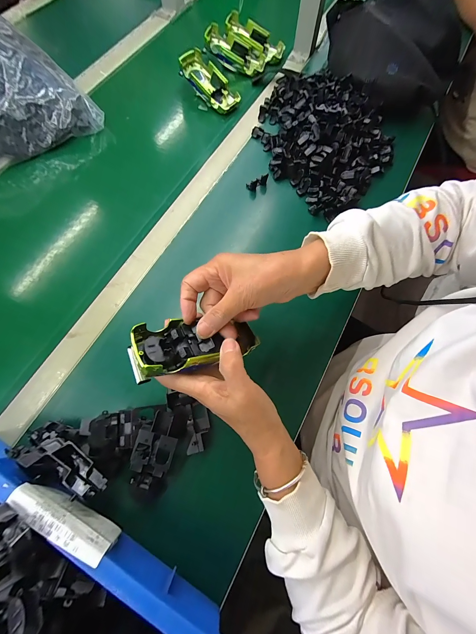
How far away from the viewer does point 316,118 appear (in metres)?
0.43

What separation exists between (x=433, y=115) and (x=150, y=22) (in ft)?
2.26

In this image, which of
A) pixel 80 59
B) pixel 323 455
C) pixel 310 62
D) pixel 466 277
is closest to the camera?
pixel 466 277

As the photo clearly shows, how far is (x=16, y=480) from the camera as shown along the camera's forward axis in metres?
0.24

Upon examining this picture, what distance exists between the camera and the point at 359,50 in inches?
19.38

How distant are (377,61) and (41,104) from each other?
636mm

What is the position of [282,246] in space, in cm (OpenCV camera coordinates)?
(7.6, -11.7, 41.6)

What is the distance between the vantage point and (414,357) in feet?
0.79

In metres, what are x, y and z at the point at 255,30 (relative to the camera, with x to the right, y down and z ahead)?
(0.041, -0.636, 0.556)

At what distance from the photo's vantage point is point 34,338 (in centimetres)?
38.2

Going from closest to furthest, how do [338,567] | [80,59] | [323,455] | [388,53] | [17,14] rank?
[338,567], [323,455], [388,53], [17,14], [80,59]

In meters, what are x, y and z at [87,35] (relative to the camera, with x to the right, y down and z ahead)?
(-0.432, -0.815, 0.737)

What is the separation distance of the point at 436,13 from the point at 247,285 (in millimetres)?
727

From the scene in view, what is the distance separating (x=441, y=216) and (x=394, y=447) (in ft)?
0.76

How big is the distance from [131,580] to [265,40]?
0.92 meters

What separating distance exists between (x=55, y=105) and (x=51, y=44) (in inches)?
19.58

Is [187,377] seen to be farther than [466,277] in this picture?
No

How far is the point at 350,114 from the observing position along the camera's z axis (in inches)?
18.28

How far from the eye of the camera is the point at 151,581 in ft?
0.74

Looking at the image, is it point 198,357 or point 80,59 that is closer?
point 198,357

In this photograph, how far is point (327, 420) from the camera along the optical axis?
36.8 centimetres

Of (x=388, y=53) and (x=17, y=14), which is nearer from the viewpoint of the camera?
(x=388, y=53)

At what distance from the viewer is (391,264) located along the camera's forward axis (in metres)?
0.27
